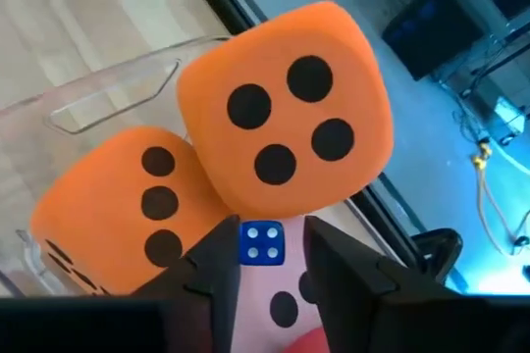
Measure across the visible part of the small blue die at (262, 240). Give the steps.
Actual size ≈ 1.4 cm
Edge pixels: (262, 222), (262, 265)
Size in the image = 265 - 222 = 43 px
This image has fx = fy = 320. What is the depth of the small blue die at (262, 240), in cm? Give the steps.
Distance from the camera = focal length * actual size / size in the image = 320 * 1.4 / 43 = 10.4 cm
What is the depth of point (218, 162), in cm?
13.1
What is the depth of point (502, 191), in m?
2.388
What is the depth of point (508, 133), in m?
2.666
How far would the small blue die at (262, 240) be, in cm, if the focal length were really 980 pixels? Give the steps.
Distance from the camera = focal length * actual size / size in the image = 980 * 1.4 / 43 = 31.9 cm
